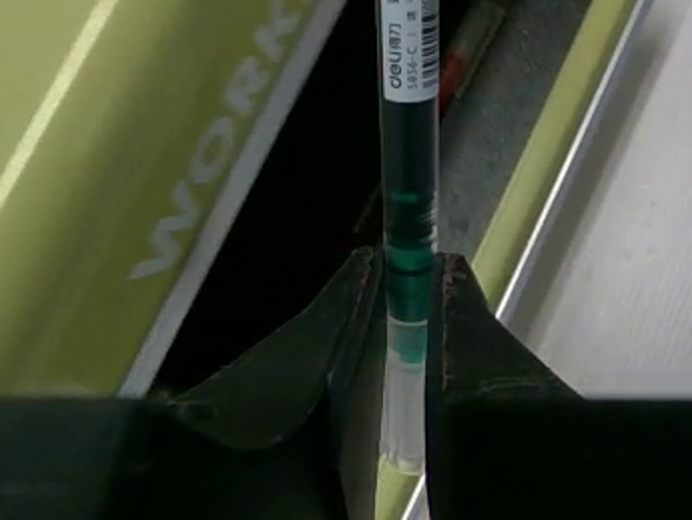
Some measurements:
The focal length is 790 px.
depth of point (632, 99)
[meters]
0.331 meters

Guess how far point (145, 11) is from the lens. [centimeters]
15.9 centimeters

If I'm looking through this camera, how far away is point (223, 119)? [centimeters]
19.4 centimeters

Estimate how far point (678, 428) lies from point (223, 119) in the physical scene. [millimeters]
172 millimeters

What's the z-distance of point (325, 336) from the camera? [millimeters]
102 millimeters

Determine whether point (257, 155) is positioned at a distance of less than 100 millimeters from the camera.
no

